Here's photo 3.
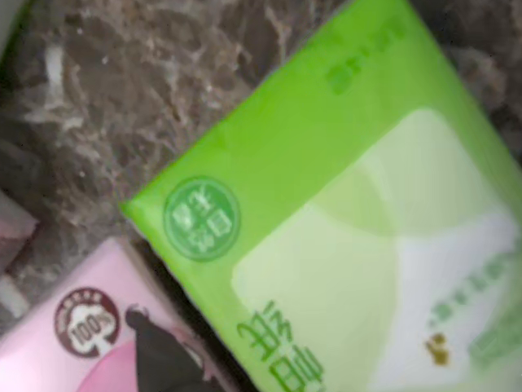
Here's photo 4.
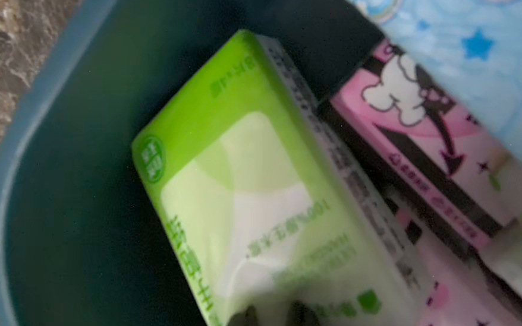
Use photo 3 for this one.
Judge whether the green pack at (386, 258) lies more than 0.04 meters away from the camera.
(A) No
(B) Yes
(B)
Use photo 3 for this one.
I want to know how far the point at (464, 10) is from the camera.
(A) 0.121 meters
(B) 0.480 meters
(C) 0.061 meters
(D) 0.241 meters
(A)
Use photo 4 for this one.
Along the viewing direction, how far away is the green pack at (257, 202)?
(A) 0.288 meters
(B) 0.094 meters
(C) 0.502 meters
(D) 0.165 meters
(B)
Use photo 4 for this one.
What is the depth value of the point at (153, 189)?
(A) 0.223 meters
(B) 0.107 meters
(B)
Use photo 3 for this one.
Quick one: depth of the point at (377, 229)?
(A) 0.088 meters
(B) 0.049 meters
(A)
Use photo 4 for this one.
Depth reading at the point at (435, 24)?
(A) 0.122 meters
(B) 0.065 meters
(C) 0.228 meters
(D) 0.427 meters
(B)
